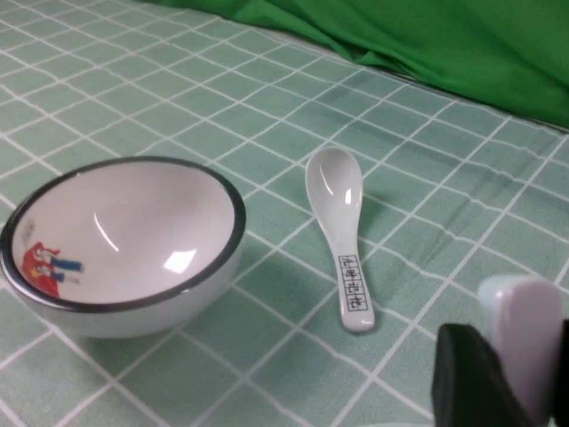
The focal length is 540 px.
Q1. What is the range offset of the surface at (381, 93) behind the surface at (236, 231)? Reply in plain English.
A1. By about 21.3 cm.

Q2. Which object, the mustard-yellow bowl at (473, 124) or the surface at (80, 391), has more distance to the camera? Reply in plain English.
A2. This photo doesn't show any mustard-yellow bowl.

